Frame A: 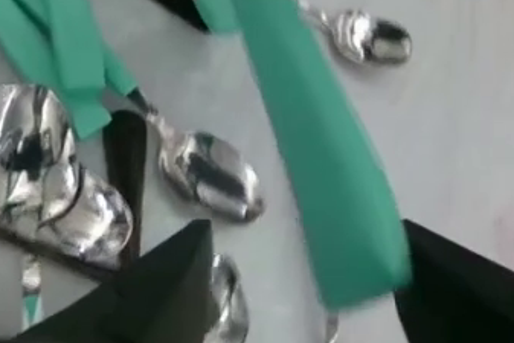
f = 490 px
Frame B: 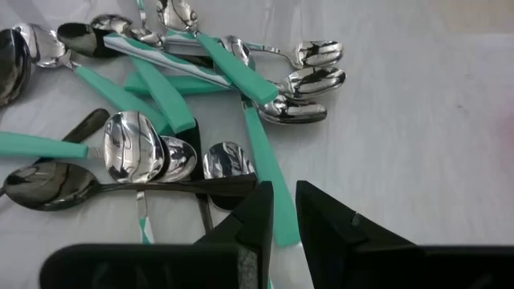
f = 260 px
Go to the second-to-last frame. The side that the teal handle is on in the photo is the right.
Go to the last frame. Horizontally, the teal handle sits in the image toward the left.
